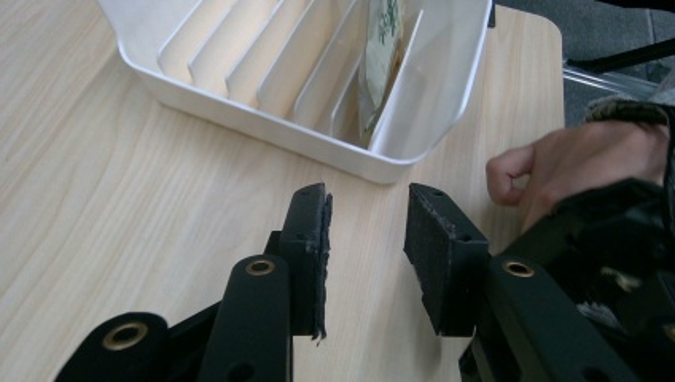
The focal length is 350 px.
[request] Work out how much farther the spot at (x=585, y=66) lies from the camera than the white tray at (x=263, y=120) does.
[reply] 0.999 m
